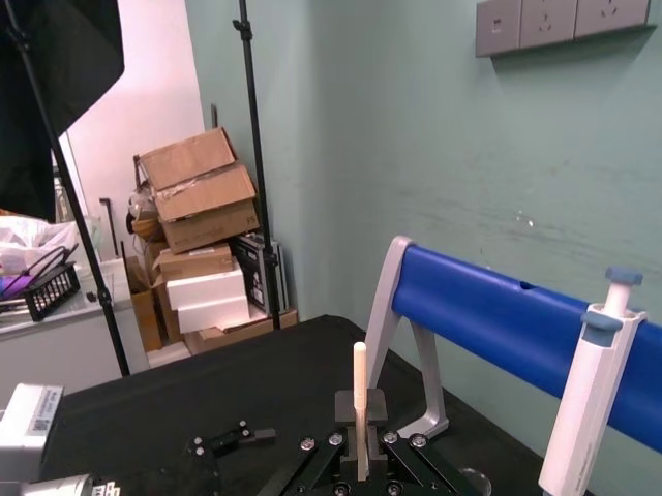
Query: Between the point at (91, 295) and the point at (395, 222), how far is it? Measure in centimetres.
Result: 78.2
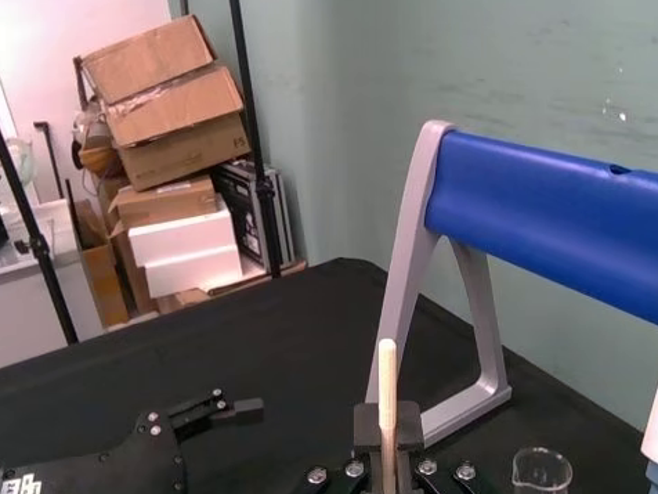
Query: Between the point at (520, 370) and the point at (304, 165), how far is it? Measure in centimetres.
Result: 112.8
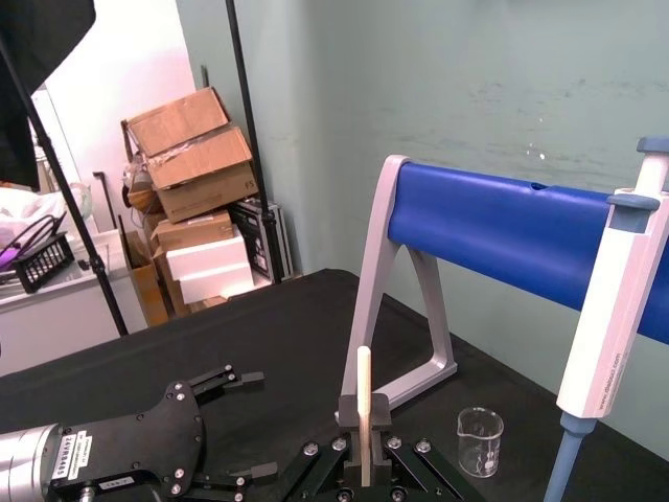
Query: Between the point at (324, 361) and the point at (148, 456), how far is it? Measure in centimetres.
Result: 28.7
